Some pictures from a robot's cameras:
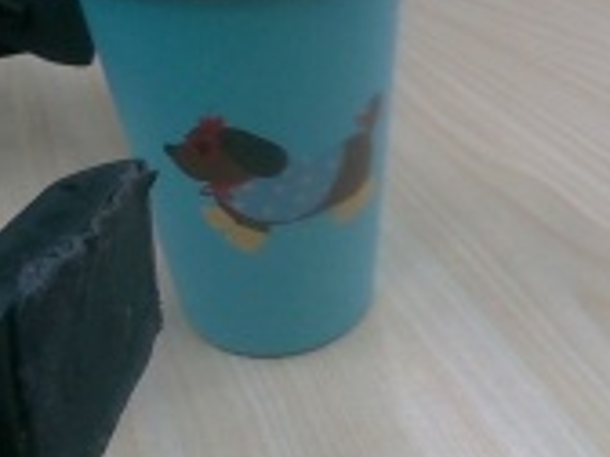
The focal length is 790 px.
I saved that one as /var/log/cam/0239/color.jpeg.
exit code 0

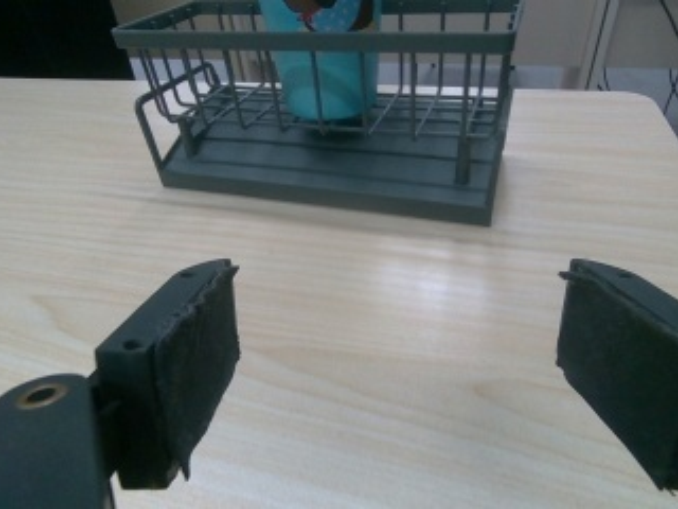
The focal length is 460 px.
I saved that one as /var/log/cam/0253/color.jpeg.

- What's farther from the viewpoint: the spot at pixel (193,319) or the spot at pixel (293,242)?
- The spot at pixel (293,242).
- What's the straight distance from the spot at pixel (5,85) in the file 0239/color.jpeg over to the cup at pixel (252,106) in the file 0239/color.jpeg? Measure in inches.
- 10.2 inches.
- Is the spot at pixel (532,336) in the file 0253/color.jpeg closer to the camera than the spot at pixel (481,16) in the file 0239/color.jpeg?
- Yes.
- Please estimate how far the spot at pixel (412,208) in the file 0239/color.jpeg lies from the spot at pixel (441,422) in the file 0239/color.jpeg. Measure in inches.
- 3.8 inches.
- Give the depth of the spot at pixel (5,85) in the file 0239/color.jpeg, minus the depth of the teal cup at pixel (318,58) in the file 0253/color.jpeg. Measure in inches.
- 5.2 inches.
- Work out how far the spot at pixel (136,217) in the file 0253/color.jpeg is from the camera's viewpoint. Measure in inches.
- 12.2 inches.
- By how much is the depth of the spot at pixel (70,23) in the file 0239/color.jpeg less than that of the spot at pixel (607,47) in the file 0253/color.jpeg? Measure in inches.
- 42.6 inches.
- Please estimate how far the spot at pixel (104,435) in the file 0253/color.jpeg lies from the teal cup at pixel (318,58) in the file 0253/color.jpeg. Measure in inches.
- 9.3 inches.
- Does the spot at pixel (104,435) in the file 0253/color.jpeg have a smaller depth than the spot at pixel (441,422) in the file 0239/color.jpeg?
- Yes.
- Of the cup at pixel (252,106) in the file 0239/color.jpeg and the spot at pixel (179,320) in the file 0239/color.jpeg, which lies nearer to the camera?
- The cup at pixel (252,106) in the file 0239/color.jpeg.
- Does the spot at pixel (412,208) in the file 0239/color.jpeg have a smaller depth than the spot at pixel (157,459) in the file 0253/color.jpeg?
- No.
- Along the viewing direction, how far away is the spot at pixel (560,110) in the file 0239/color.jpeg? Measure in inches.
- 13.1 inches.
